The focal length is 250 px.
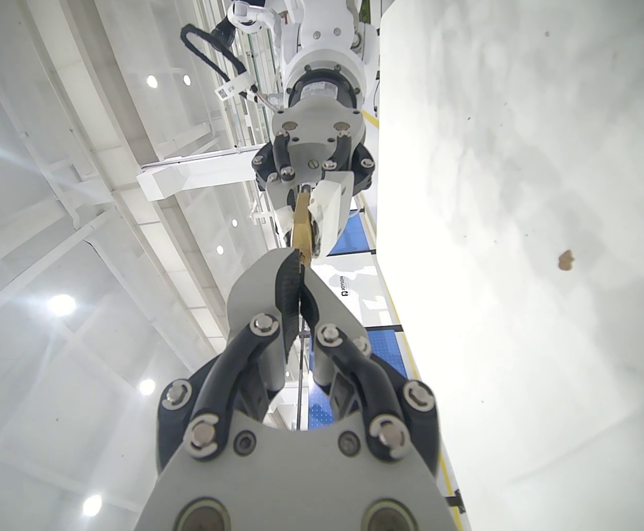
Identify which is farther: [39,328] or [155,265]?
[155,265]

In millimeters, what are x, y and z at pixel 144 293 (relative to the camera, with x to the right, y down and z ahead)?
(-2733, 433, 3564)

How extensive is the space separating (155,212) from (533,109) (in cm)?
433.4

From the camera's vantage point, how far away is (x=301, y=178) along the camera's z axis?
17.1 centimetres

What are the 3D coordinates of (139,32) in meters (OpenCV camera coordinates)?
(-2.766, -3.580, 3.317)

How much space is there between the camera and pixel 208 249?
4.750 m

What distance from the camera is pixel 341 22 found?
222 millimetres

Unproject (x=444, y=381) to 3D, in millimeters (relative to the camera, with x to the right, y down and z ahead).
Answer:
(181, 170, 367)

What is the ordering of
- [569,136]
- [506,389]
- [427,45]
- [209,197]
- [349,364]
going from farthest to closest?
[209,197] > [427,45] > [506,389] > [569,136] > [349,364]

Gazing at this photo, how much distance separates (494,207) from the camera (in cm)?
23.0

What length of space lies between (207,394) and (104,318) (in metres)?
4.067

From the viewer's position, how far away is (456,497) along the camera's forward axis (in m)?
1.524

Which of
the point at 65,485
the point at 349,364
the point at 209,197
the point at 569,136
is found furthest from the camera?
the point at 209,197

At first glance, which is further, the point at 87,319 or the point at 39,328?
the point at 87,319

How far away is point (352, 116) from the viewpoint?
189mm

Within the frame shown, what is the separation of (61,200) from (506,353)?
13.292 ft

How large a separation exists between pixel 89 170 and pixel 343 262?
3.638 metres

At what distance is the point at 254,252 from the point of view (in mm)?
6136

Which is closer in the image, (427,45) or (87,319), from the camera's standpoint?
(427,45)

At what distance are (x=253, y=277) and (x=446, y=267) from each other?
30.0 centimetres

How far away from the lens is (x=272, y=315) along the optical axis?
88 mm

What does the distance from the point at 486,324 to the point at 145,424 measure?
470.6cm

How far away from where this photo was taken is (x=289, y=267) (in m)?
0.116
